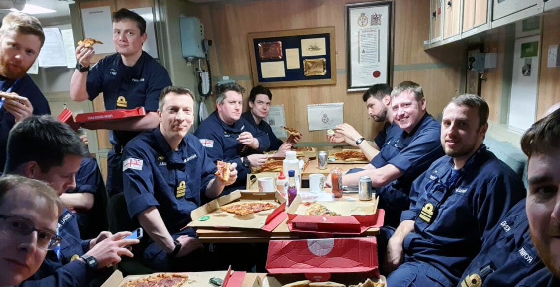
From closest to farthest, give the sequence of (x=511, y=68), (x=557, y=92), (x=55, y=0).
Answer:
(x=557, y=92) → (x=511, y=68) → (x=55, y=0)

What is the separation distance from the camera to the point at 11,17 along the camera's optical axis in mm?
2187

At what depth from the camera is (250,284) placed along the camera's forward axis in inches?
60.7

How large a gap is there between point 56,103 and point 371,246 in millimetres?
4072

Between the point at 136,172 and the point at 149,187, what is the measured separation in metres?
0.12

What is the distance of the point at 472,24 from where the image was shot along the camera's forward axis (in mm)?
2290

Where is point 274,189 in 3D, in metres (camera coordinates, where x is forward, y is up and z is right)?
(2.49, -0.32, -0.04)

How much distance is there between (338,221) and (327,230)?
0.07 metres

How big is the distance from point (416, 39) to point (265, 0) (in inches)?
67.2

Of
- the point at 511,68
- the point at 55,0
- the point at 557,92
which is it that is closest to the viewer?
the point at 557,92

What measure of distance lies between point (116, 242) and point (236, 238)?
0.57 m

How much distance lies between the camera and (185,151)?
243cm

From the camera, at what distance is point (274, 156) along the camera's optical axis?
352cm

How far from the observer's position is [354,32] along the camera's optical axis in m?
3.95

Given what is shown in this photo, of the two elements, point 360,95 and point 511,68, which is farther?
point 360,95

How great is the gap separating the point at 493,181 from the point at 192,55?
2.94 m

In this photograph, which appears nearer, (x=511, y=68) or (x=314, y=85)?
(x=511, y=68)

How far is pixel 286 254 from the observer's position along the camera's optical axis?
1.63 m

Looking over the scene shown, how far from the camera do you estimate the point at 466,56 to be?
3827mm

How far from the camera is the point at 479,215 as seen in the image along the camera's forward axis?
1760mm

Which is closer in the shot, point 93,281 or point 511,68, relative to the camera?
point 93,281

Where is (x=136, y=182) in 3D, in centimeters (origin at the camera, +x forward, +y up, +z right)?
(209, -23, -82)

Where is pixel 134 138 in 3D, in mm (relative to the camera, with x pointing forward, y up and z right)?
(2260, 29, -905)
